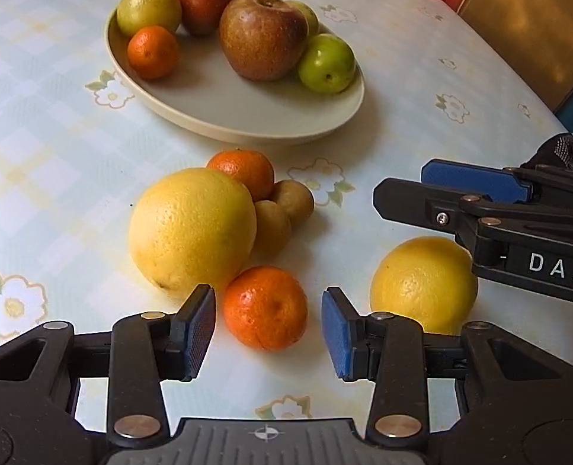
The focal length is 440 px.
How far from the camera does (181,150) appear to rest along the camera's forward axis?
261mm

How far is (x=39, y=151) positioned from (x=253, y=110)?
0.476 feet

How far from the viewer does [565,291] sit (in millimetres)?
125

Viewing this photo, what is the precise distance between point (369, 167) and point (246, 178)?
0.117 meters

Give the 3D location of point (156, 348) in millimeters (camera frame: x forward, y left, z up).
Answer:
(99, 30, -27)

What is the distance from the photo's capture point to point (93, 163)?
0.233 metres

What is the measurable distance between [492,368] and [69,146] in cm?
24.0

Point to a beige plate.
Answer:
(253,122)

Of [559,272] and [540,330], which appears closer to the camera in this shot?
[559,272]

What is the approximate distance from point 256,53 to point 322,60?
0.174 ft

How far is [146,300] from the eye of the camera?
20.2 cm

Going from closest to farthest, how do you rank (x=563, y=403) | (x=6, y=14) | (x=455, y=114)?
(x=563, y=403)
(x=6, y=14)
(x=455, y=114)

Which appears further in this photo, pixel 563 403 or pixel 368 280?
pixel 368 280

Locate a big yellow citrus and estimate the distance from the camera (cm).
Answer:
[191,235], 17.4 cm

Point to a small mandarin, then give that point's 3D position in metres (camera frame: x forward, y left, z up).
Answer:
(153, 51), at (0.258, 0.084, 0.114)

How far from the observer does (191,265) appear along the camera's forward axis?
0.175 m

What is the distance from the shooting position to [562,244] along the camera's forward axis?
0.122 meters

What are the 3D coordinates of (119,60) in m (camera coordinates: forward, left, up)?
(0.252, 0.106, 0.108)

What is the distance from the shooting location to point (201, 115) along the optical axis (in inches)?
10.91

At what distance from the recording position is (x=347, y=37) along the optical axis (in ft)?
1.360
